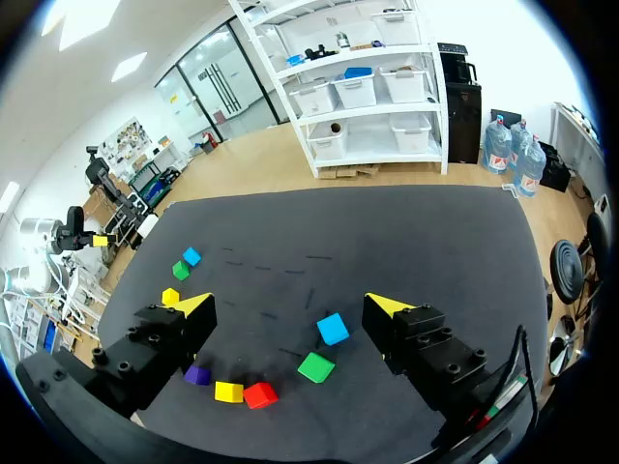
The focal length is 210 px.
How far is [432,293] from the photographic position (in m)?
0.224

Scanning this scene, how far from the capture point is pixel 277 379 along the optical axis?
22.3 cm

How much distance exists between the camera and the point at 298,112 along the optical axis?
1.468 meters

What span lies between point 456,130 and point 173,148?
4654 millimetres

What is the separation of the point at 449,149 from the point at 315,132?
1.136 m

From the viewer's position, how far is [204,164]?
11.237 feet

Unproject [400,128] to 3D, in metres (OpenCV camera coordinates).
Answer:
(0.767, -0.709, 1.233)

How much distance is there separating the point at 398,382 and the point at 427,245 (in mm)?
209

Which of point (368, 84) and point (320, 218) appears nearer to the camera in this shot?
point (320, 218)

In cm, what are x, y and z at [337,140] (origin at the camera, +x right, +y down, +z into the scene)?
(31.7, -65.1, 146.6)

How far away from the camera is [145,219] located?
205.8cm

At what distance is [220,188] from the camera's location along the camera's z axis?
8.066 ft

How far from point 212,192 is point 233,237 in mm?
2248

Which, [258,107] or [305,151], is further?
[258,107]

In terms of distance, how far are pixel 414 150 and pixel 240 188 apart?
1.805 metres

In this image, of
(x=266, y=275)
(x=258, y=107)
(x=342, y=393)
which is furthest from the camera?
(x=258, y=107)

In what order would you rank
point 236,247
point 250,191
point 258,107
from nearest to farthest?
point 236,247 < point 250,191 < point 258,107

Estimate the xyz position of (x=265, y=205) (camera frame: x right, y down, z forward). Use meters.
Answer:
(-0.075, -0.048, 0.503)

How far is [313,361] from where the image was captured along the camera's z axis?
0.204 meters

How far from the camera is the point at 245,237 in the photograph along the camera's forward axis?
452 millimetres

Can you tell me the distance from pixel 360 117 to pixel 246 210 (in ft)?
5.434

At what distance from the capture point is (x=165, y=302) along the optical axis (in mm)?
363

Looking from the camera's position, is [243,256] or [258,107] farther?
[258,107]
